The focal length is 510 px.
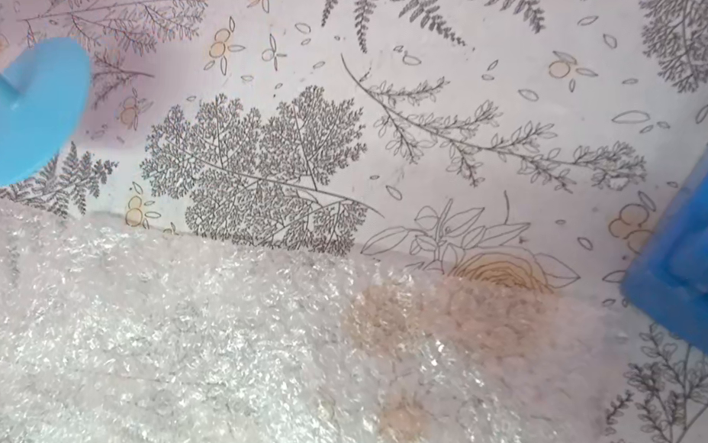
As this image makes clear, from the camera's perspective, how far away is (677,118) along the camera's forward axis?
222 mm

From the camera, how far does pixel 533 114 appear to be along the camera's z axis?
0.768ft

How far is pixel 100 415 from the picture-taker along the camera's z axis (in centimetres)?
22.6

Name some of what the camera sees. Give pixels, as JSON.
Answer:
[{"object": "clear bubble wrap", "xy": [195, 435]}]

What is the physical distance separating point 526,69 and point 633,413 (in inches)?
5.17

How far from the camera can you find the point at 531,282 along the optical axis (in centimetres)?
21.2

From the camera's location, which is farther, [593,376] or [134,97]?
[134,97]

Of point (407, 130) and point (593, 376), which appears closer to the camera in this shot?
point (593, 376)

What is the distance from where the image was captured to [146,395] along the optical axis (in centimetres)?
22.5

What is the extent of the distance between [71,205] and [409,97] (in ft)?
0.63

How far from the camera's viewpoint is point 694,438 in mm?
185

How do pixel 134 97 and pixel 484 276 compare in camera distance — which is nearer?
pixel 484 276

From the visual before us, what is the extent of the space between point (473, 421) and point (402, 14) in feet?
0.57

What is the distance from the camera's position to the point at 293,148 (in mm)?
254

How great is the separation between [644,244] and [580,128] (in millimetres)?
48

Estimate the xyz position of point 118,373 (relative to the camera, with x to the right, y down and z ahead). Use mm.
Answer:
(-117, 70, 232)

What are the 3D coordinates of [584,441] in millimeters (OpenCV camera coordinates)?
(77, 71, 189)

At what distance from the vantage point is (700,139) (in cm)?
21.9
